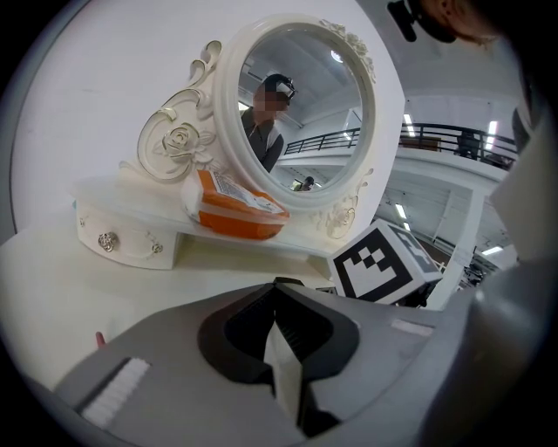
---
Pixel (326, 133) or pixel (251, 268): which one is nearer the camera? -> pixel (251, 268)
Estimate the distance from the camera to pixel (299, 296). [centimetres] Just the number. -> 8.0
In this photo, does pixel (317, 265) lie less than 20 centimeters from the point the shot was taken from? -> No.
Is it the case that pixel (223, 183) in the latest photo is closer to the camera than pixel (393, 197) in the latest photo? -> Yes.
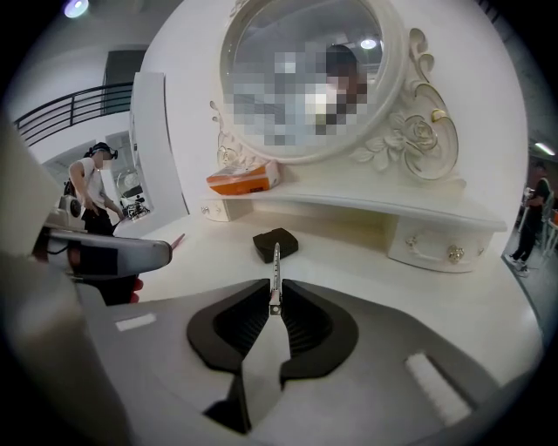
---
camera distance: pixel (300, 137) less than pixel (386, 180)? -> No.
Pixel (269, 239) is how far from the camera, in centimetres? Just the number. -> 23.1
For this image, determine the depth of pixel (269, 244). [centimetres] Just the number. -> 21.5
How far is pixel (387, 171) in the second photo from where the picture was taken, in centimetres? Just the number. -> 20.0
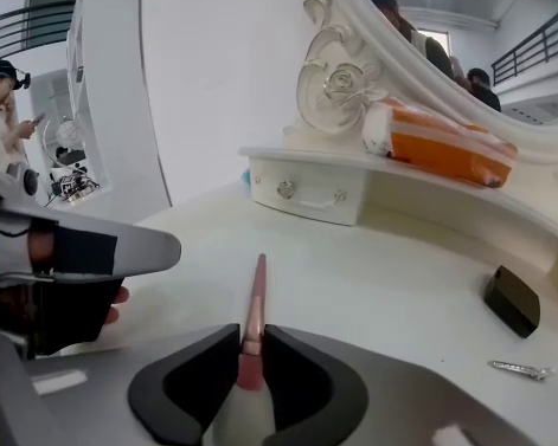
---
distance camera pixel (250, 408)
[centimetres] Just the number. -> 6.3
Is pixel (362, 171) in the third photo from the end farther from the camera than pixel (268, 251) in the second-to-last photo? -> Yes.
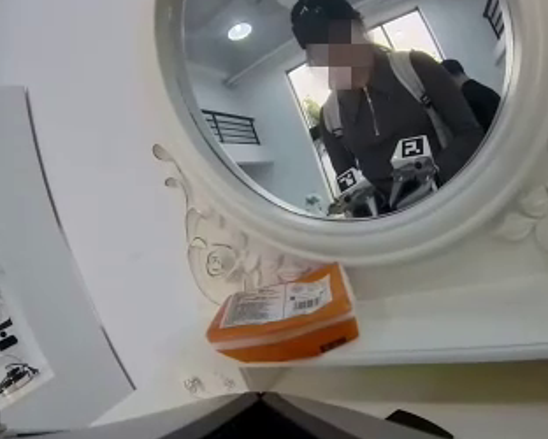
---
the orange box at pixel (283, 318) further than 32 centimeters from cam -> No.
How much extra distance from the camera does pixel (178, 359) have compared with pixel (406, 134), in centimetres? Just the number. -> 7.2
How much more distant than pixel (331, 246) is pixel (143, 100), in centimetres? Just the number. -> 12.7
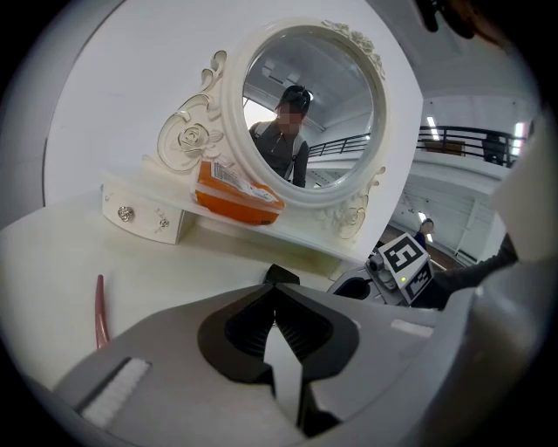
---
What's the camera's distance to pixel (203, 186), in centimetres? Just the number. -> 14.7
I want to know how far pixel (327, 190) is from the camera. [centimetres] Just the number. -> 36.0
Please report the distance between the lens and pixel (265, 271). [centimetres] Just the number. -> 26.4
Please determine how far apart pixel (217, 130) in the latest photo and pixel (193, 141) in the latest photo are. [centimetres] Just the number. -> 5.7
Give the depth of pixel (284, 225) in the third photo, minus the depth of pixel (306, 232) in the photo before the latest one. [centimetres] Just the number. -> -9.1
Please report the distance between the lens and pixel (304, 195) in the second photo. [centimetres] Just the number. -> 20.4
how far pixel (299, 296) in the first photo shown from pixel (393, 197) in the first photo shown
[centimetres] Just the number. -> 448.4
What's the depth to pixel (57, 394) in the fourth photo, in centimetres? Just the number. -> 64.4
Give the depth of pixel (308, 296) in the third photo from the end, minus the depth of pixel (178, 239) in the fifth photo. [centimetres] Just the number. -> -7.1
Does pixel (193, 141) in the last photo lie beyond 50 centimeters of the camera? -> No.
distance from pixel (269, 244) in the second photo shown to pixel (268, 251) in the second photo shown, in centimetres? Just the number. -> 1.6
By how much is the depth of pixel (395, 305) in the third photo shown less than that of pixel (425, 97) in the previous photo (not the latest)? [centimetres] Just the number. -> 13.4
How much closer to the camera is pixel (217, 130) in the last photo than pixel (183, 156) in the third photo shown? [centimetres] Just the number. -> 35.6
